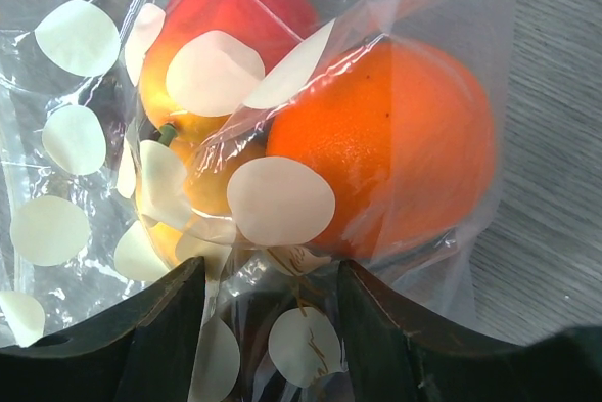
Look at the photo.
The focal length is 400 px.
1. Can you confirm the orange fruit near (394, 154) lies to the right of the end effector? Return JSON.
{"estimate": true}
